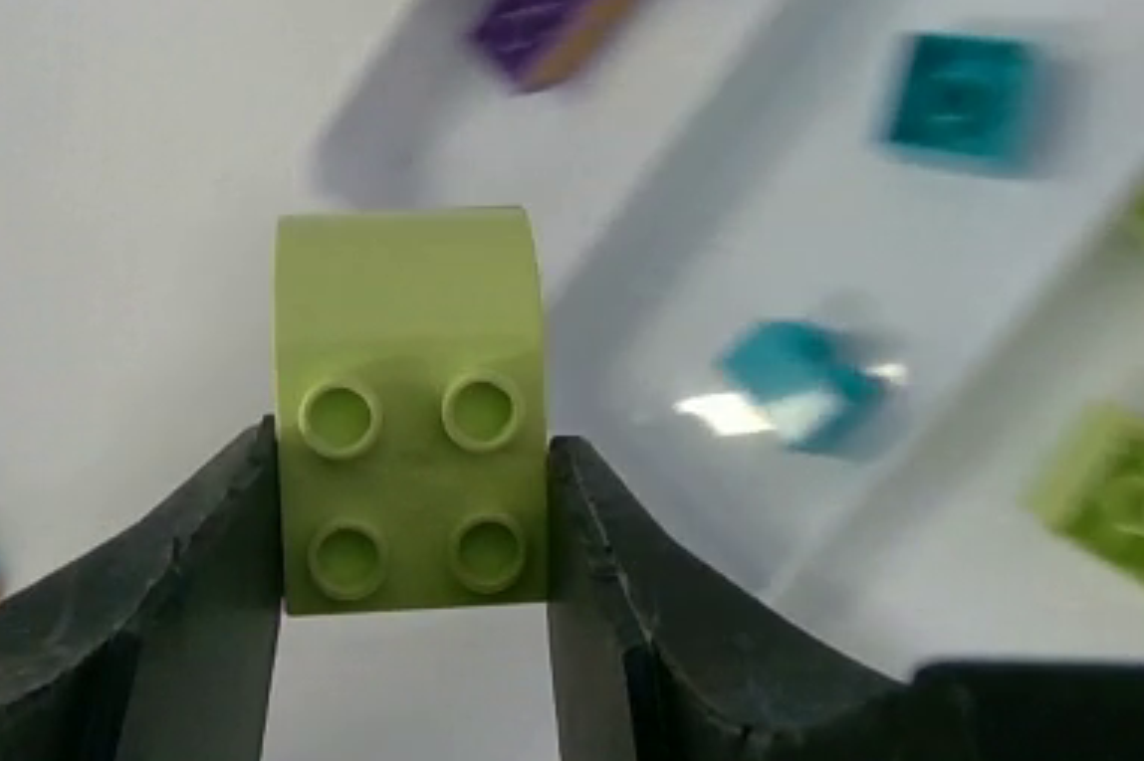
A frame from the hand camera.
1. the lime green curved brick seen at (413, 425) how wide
3.0 centimetres wide.
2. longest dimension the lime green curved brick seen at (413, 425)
I make the lime green curved brick seen at (413, 425) about 4.6 centimetres.
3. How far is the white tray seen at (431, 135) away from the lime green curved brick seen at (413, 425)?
Estimated: 29.3 centimetres.
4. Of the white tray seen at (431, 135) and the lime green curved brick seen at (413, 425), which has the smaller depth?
The lime green curved brick is nearer the lens.
